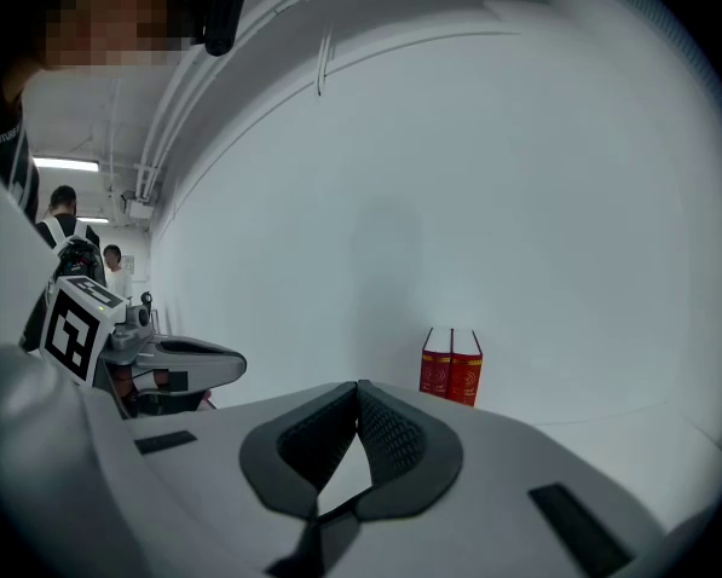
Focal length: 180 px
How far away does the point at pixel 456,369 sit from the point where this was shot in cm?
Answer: About 26.3cm.
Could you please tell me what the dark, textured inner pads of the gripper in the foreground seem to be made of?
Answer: They seem to be made of rubber or a soft plastic.
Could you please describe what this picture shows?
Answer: A fisheye view past a gripper's dark, textured jaws shows two red, book-like objects standing side by side against a plain white wall, with another gripper bearing a black-and-white marker and some people off to the left.
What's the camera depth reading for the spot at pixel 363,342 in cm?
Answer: About 52.0cm.
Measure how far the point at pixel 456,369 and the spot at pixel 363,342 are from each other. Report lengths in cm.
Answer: About 29.7cm.
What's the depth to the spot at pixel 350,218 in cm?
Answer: About 52.6cm.
